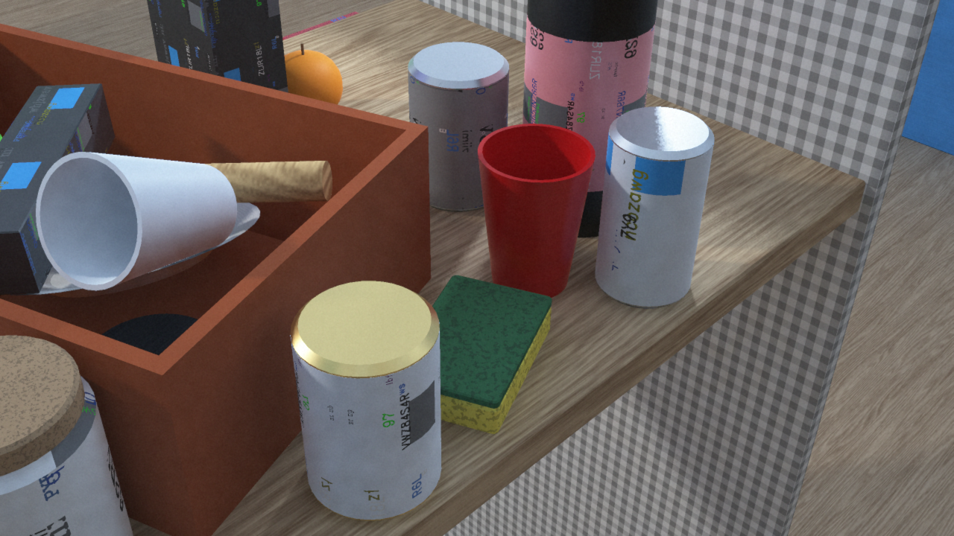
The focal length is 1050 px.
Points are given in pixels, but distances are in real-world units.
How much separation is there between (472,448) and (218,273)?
0.789 ft

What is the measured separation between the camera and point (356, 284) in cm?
54.5

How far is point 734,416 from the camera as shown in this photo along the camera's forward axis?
1.066 m

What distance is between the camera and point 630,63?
27.59 inches

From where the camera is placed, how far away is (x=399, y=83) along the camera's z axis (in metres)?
0.979

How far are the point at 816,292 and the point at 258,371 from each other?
1.843 ft

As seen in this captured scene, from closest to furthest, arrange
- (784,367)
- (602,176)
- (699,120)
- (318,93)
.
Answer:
(699,120), (602,176), (318,93), (784,367)

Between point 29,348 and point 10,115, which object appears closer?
point 29,348

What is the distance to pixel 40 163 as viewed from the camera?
2.073ft

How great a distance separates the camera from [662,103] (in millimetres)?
952

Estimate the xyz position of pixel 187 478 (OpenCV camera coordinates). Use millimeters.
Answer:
(-142, 103, 513)

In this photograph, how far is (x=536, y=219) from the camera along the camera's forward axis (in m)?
0.665

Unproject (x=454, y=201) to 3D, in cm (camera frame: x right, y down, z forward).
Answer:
(-1.7, -5.0, 79.1)

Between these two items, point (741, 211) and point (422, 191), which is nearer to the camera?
point (422, 191)

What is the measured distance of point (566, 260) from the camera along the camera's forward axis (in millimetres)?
701

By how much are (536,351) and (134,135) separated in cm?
34.4

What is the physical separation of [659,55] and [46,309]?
556 mm

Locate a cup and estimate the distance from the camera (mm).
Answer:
[106, 218], 592 mm
